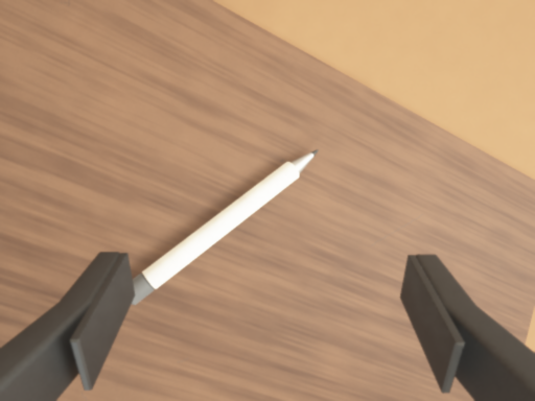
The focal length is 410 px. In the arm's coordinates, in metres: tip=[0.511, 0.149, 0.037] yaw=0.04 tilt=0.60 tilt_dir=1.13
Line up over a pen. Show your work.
Pen: pixel (217, 228)
Spot straight below the gripper: (219, 256)
Error right in the image: about -0.003 m
Error up in the image: about 0.015 m
Image right, in the arm's axes = (cos(yaw), sin(yaw)) = (cos(0.04), sin(0.04)) = (0.999, 0.040)
Image up, in the arm's axes = (-sin(yaw), cos(yaw)) = (-0.040, 0.999)
Move = error right * image right + error up * image up = -0.003 * (0.999, 0.040) + 0.015 * (-0.040, 0.999) = (-0.004, 0.015) m
Target = tip + move = (0.511, 0.149) + (-0.004, 0.015) = (0.507, 0.164) m
Distance to move = sqrt((-0.004)^2 + 0.015^2) = 0.016 m
Already lined up (within 0.02 m)? 0.016 < 0.02, so yes
